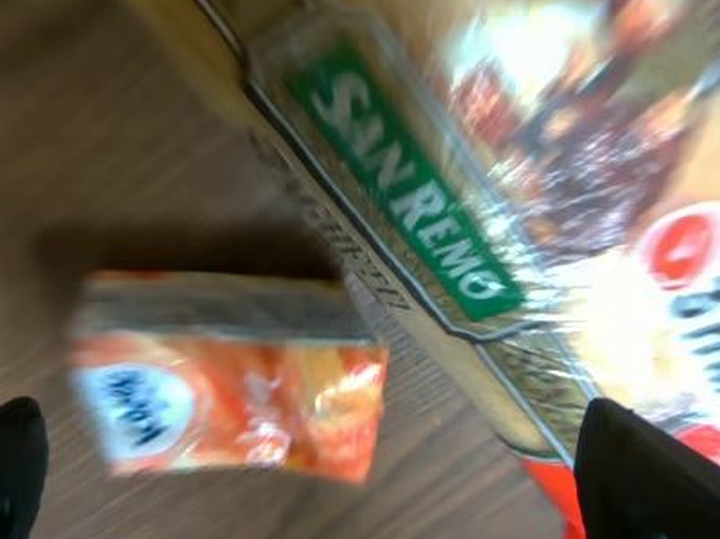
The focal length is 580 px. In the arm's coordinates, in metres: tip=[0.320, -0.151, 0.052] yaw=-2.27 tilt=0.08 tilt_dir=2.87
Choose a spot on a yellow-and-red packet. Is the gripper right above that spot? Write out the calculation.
Yellow-and-red packet: pixel (231, 360)
Going straight down, the gripper lands at: (292, 234)
Gap right in the picture ≈ -0.014 m
Gap up in the picture ≈ -0.017 m
Picture right, in the arm's axes = (cos(yaw), sin(yaw)) = (cos(-2.27), sin(-2.27)) = (-0.644, -0.765)
Picture up, in the arm's axes = (-sin(yaw), cos(yaw)) = (0.765, -0.644)
Move = gap right * picture right + gap up * picture up = -0.014 * (-0.644, -0.765) + (-0.017) * (0.765, -0.644) = (-0.004, 0.022) m
Goal = tip + move = (0.320, -0.151) + (-0.004, 0.022) = (0.316, -0.129) m
Distance to move = sqrt((-0.004)^2 + 0.022^2) = 0.022 m
Lined up (within 0.02 m)? 0.022 >= 0.02, so no
